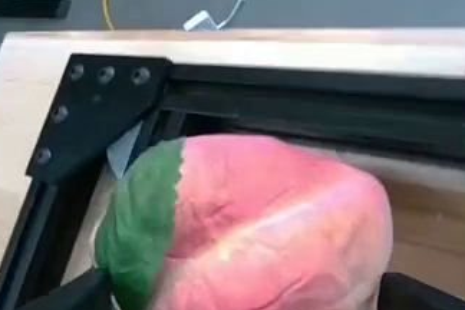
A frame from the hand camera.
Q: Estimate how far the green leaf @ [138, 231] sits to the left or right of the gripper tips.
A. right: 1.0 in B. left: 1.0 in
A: B.
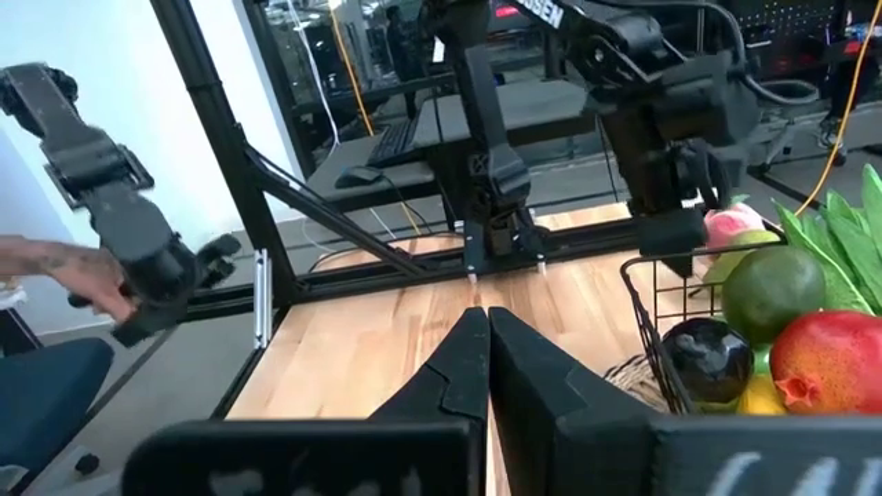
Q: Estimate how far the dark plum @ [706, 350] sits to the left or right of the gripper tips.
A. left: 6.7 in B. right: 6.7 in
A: B.
